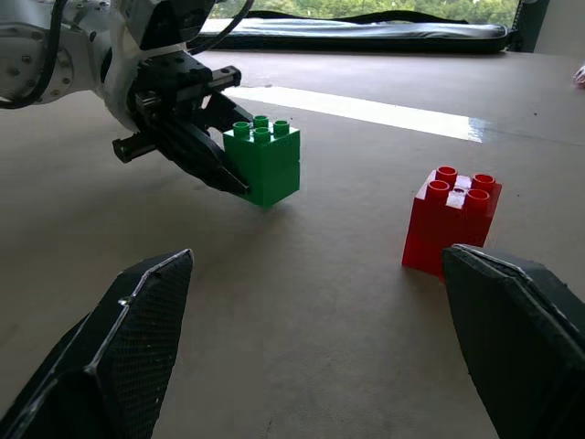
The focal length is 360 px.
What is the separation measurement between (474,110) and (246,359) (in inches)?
12.95

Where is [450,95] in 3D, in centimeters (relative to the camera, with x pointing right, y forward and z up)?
(17.6, 38.5, 13.4)

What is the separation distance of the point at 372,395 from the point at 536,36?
0.78 m

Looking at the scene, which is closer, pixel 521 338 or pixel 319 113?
pixel 521 338

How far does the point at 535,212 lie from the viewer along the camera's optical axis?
0.665 ft

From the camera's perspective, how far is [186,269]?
0.310 feet

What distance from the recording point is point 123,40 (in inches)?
8.50

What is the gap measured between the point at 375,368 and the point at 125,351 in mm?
96

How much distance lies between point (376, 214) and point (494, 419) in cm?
14.6

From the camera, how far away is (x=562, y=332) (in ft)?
0.19

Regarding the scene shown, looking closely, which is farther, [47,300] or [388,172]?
[388,172]

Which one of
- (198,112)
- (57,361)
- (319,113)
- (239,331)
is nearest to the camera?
(57,361)

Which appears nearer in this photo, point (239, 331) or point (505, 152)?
point (239, 331)

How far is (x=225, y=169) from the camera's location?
0.21 m

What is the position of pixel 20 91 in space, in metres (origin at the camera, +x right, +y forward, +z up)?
(-0.188, 0.250, 0.091)

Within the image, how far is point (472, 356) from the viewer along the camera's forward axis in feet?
0.26

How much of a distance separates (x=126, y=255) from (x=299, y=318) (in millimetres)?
98

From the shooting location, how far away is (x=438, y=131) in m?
0.31

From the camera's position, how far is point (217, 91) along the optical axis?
9.79 inches

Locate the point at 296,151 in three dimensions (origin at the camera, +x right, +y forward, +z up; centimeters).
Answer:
(0.6, 21.6, 4.1)

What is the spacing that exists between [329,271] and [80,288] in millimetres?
118

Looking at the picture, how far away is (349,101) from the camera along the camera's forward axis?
37.8cm

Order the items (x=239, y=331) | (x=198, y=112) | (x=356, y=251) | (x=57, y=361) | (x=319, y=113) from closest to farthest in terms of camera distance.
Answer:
(x=57, y=361) → (x=239, y=331) → (x=356, y=251) → (x=198, y=112) → (x=319, y=113)
